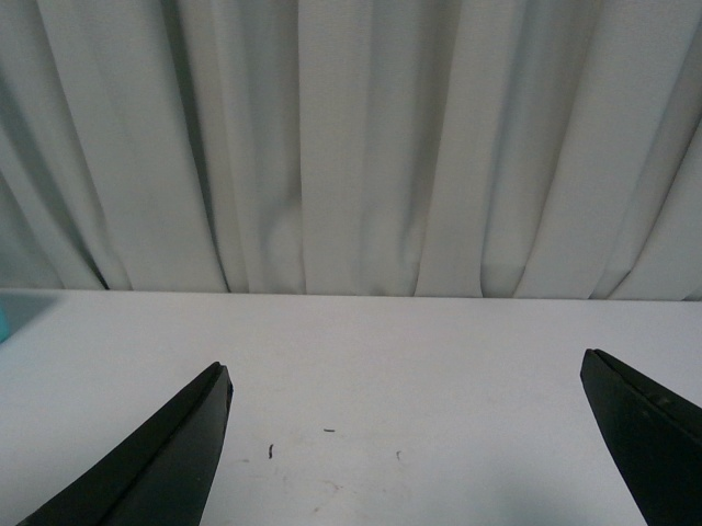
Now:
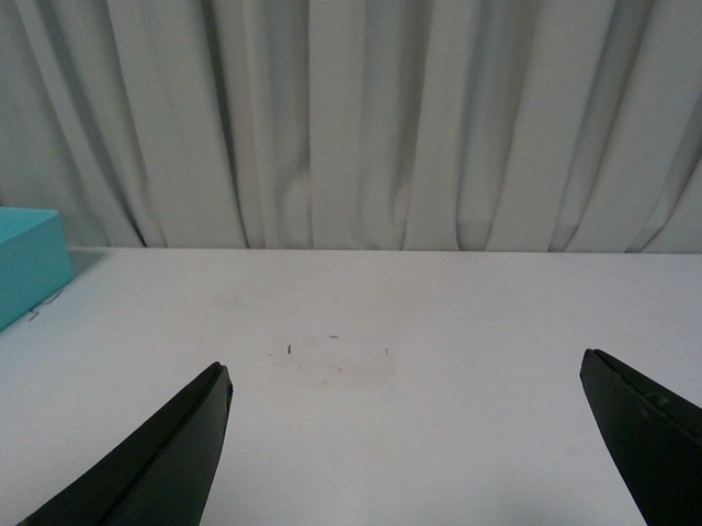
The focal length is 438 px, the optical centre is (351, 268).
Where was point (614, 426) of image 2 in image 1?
on the gripper
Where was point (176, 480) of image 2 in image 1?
on the gripper
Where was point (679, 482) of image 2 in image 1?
on the gripper
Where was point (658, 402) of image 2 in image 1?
on the gripper
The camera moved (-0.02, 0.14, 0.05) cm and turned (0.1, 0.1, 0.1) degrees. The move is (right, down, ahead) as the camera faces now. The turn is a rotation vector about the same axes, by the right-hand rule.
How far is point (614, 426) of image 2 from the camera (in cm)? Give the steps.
In image 1: it moves with the camera, so can't triangulate
Depth ≈ 8.9 cm
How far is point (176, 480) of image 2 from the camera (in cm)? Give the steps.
In image 1: it moves with the camera, so can't triangulate
Depth ≈ 7.6 cm
